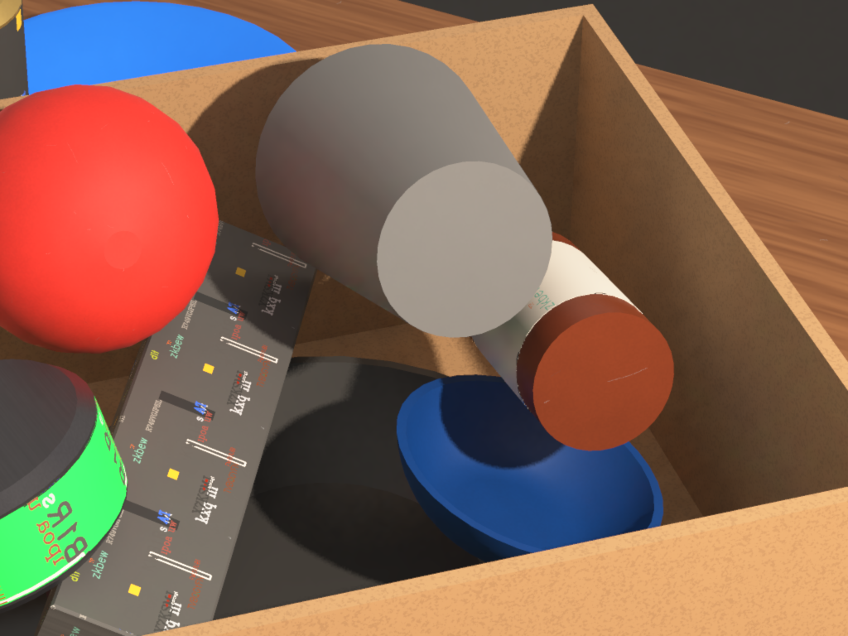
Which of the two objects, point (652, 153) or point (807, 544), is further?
point (652, 153)

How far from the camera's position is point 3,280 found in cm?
89.3

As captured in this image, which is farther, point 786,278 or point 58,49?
point 58,49

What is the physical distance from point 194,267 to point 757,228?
0.299m

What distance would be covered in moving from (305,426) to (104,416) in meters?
0.080

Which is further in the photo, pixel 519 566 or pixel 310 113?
pixel 310 113

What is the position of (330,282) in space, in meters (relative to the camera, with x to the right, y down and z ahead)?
(-0.033, -0.012, 1.060)

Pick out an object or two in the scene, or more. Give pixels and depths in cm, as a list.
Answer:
- bowl (514, 474): 96.2 cm
- bottle (582, 356): 90.9 cm

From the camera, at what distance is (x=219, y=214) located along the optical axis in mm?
1027

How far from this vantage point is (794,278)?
111.3cm

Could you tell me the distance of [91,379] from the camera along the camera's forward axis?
3.450ft

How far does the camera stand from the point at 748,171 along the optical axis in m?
1.167

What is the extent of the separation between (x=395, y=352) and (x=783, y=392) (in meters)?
0.193

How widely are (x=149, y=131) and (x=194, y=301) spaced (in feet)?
0.239

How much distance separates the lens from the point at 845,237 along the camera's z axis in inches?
44.67

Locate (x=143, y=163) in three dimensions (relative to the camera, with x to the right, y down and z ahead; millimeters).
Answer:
(-82, -45, 893)

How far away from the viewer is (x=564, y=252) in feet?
3.121

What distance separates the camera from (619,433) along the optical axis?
36.35 inches
